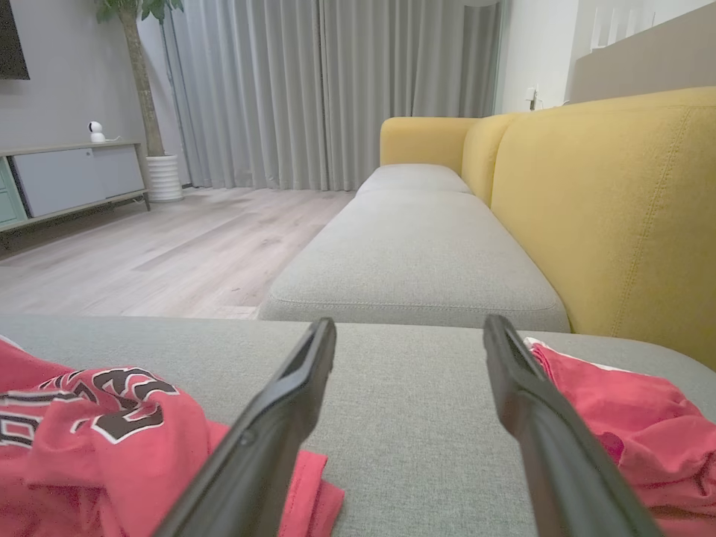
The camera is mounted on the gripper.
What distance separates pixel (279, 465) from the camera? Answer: about 7 cm
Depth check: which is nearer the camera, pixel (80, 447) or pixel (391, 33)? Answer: pixel (80, 447)
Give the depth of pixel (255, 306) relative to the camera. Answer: about 142 cm
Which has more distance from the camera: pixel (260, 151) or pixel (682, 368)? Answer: pixel (260, 151)
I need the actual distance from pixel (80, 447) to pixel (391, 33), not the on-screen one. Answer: about 383 cm
